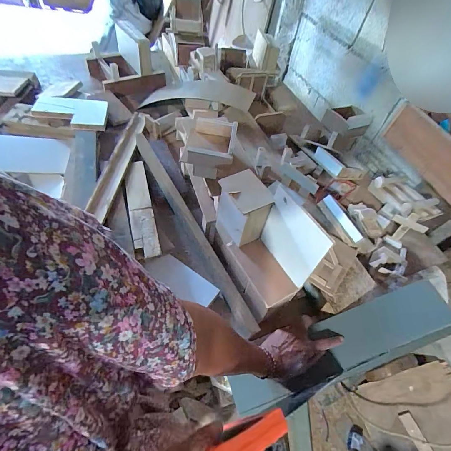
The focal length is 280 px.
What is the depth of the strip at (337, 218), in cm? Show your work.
Edge pixels: (322, 198), (359, 247)
Physical size ≈ 13.7 cm
Apparent size = sqrt((359 - 322)^2 + (247 - 198)^2) = 61 px
Depth = focal length * physical size / apparent size = 280 * 13.7 / 61 = 62.9 cm
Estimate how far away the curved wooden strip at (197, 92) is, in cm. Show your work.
Edge pixels: (150, 94), (255, 97)
Physical size ≈ 33.1 cm
Apparent size = sqrt((255 - 150)^2 + (97 - 94)^2) = 105 px
Depth = focal length * physical size / apparent size = 280 * 33.1 / 105 = 88.3 cm
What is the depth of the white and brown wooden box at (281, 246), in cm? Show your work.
Edge pixels: (221, 178), (297, 292)
Physical size ≈ 23.1 cm
Apparent size = sqrt((297 - 221)^2 + (292 - 178)^2) = 137 px
Depth = focal length * physical size / apparent size = 280 * 23.1 / 137 = 47.2 cm
